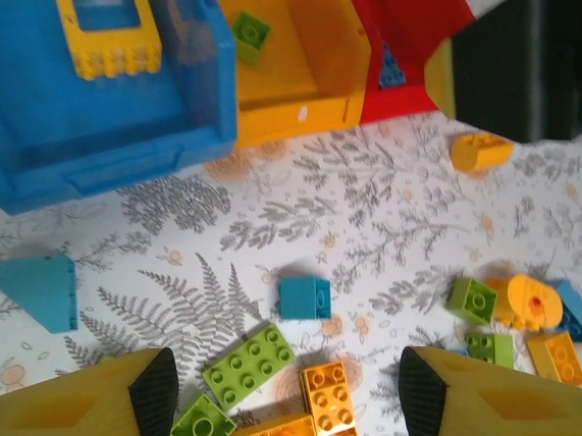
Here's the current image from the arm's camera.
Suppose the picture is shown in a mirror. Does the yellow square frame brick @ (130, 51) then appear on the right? Yes.
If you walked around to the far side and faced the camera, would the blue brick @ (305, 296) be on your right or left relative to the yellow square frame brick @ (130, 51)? Left.
